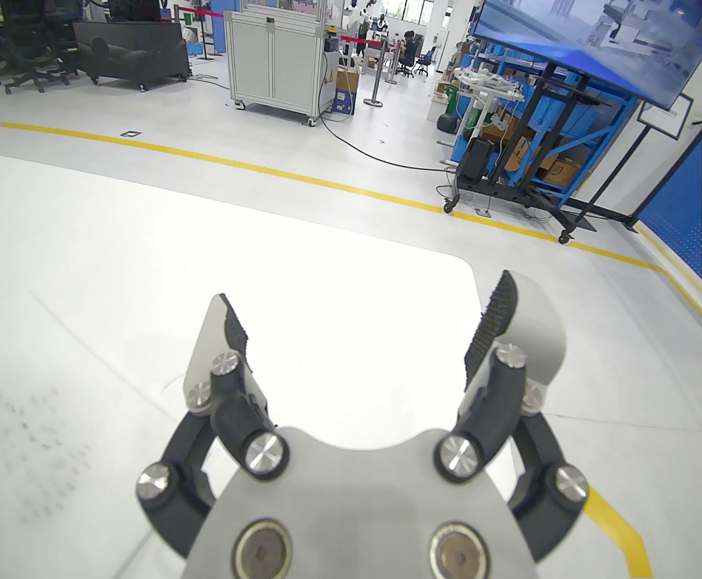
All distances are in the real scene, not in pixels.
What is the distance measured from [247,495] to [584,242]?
271.9cm

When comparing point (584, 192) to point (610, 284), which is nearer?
point (610, 284)

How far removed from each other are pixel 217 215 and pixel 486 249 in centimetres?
169.9

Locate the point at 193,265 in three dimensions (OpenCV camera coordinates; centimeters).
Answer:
(-21.1, -1.3, 33.9)

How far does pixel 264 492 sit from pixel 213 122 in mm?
3149

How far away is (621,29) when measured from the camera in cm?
131.3

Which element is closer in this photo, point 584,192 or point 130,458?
point 130,458

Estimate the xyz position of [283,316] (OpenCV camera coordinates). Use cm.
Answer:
(-8.2, 4.9, 31.2)

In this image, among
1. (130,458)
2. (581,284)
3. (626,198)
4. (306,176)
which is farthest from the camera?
(626,198)

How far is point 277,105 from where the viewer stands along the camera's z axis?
2808mm

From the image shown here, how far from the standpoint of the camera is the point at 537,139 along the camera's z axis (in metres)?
2.068

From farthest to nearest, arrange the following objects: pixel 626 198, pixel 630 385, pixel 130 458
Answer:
1. pixel 626 198
2. pixel 630 385
3. pixel 130 458

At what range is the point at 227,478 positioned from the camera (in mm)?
198

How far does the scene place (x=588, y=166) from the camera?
6.997 feet

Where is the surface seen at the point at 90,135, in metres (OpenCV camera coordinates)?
(-2.131, -1.123, 1.938)

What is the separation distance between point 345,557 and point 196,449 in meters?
0.055

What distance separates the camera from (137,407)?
21.8cm

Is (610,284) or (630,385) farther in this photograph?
(610,284)

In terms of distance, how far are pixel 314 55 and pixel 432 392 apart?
319.0 centimetres

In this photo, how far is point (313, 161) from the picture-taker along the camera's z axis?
7.249 feet

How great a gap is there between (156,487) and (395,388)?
0.246m

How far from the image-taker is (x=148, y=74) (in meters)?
2.778

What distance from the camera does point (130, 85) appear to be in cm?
293.6
